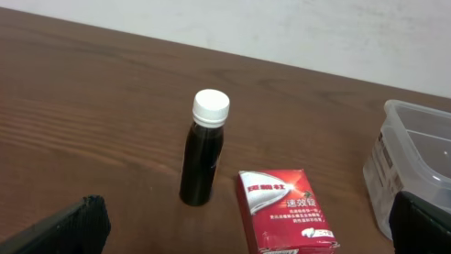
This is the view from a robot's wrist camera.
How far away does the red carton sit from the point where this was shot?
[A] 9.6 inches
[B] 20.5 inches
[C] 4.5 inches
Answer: A
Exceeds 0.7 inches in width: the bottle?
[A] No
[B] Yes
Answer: B
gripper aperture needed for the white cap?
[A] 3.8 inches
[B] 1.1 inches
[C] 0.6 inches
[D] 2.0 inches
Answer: B
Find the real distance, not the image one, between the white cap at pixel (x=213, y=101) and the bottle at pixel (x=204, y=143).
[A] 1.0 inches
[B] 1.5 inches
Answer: B
